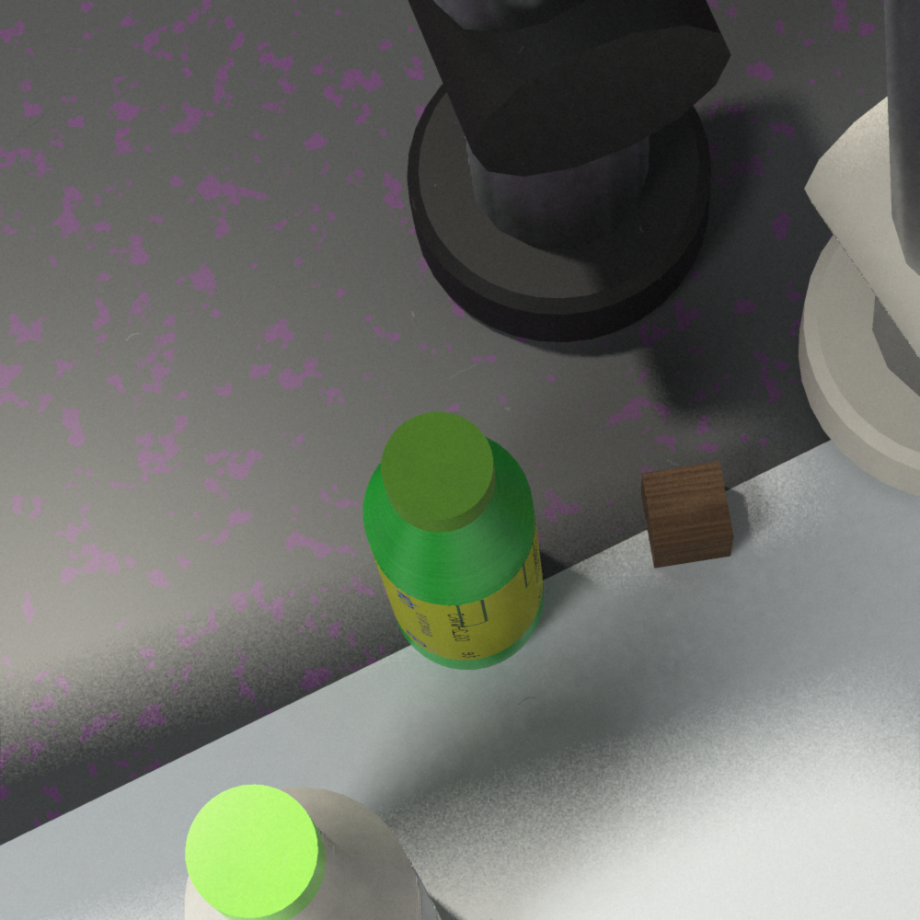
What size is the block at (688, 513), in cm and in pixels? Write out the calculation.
Actual size ≈ 2.6 cm
Endpoints: (646, 521), (728, 507)
Apparent size = √((728 − 646)² + (521 − 507)²) = 83 px
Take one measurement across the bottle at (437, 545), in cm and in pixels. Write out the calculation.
Actual size ≈ 4.6 cm
Endpoints: (377, 566), (533, 514)
Apparent size = √((533 − 377)² + (566 − 514)²) = 164 px
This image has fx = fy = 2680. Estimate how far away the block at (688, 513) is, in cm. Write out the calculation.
Distance from the camera = focal length × actual size / apparent size = 2680 × 2.6 / 83 = 84.0 cm
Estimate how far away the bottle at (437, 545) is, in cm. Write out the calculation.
Distance from the camera = focal length × actual size / apparent size = 2680 × 4.6 / 164 = 75.2 cm
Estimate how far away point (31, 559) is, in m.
0.87
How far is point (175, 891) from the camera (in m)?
0.83
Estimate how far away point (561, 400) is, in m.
0.87
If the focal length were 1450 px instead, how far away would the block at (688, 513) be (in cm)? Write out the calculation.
Distance from the camera = focal length × actual size / apparent size = 1450 × 2.6 / 83 = 45.4 cm
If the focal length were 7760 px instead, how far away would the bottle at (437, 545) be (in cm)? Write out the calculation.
Distance from the camera = focal length × actual size / apparent size = 7760 × 4.6 / 164 = 217.7 cm
